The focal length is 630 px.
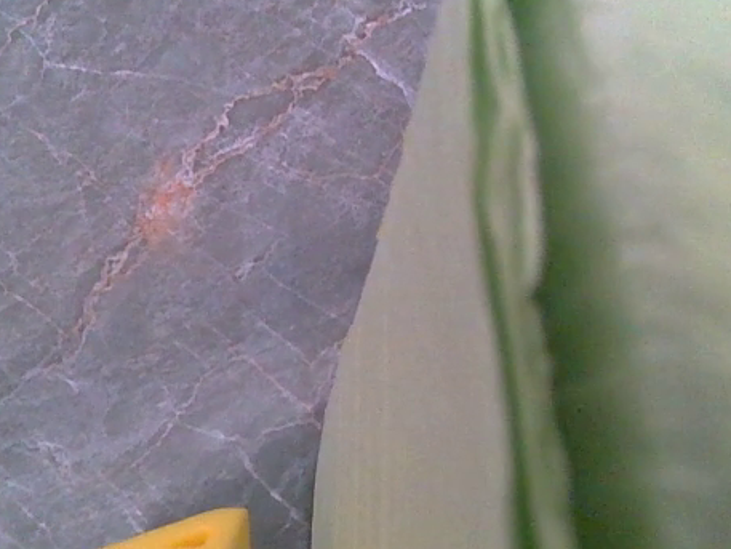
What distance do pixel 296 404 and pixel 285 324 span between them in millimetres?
16

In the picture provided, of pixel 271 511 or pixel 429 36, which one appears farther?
pixel 429 36

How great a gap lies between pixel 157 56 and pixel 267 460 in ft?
0.304

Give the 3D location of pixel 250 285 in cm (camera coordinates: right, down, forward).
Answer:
(-2.3, 0.2, 12.4)

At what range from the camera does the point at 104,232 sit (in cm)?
12.2

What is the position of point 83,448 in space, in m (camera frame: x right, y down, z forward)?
(-0.050, 0.031, 0.106)

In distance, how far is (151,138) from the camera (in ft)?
0.433

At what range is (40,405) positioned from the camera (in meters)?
0.107

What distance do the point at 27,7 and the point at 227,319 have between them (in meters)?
0.089

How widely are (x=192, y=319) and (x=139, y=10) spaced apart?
78 millimetres

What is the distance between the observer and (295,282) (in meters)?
0.126

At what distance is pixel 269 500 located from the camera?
0.360ft

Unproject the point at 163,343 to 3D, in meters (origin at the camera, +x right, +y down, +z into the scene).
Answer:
(-0.038, 0.013, 0.116)

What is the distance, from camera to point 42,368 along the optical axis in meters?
0.110

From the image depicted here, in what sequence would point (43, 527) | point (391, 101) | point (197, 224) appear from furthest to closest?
point (391, 101) → point (197, 224) → point (43, 527)

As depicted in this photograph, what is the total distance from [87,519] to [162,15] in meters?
0.111

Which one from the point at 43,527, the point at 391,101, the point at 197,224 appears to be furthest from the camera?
the point at 391,101

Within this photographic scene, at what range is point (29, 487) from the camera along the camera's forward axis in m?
0.102

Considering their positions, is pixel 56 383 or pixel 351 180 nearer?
pixel 56 383

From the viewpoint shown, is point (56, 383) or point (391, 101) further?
point (391, 101)

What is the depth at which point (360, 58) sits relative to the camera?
151mm

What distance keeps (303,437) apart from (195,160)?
62mm

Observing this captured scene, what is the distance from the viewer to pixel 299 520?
4.32 inches
